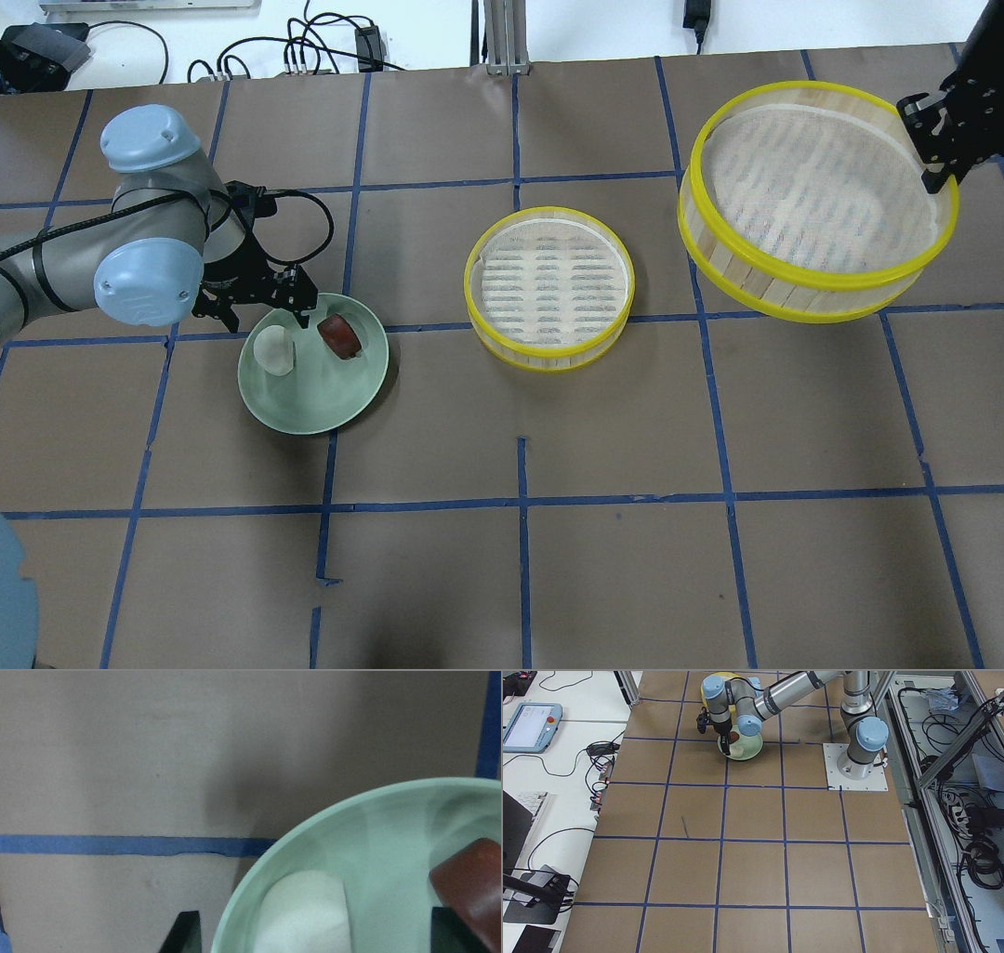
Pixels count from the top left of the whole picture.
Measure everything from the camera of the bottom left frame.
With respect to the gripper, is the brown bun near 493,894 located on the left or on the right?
Right.
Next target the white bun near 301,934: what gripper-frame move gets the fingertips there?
0.2 inches to the left, 0.1 inches down, 0.1 inches back.
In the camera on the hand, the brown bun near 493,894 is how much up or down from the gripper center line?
0.4 inches up.
